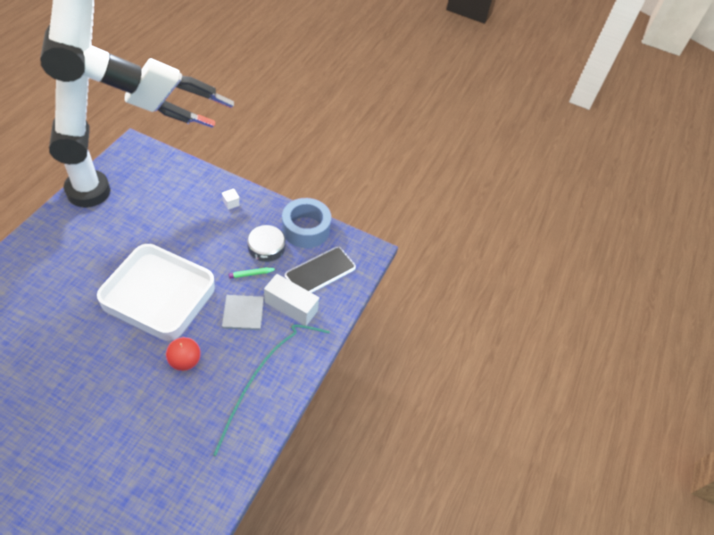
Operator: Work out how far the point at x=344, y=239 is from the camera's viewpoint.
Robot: About 1.45 m.
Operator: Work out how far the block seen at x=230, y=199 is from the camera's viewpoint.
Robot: About 1.45 m.
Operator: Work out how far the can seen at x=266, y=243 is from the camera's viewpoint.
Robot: About 1.37 m.
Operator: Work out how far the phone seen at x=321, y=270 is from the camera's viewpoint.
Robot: About 1.38 m.
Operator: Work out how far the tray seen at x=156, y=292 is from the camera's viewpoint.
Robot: About 1.31 m.
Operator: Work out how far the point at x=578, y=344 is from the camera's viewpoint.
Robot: About 2.07 m.
